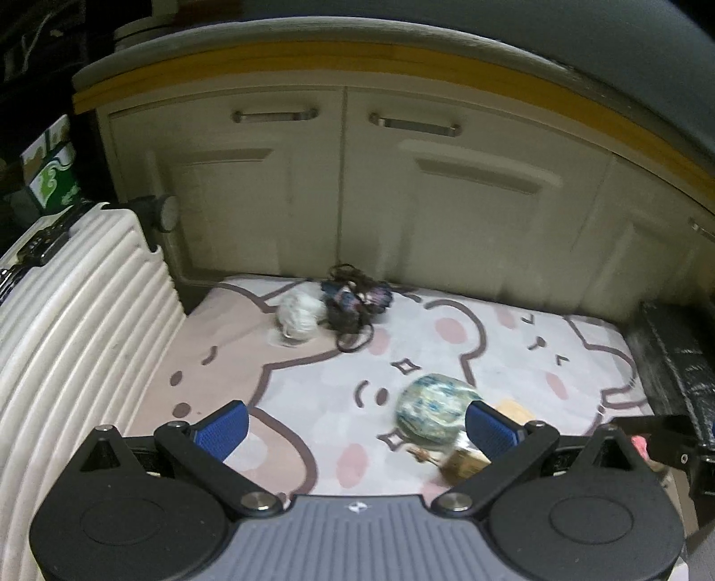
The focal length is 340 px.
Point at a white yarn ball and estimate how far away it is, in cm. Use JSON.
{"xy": [300, 315], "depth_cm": 40.9}
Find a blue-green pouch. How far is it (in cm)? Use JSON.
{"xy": [431, 409], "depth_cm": 33.5}
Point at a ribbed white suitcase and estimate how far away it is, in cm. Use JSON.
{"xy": [76, 322], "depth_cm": 23.7}
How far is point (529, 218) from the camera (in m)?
0.399
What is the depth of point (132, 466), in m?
0.066
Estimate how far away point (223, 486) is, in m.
0.065
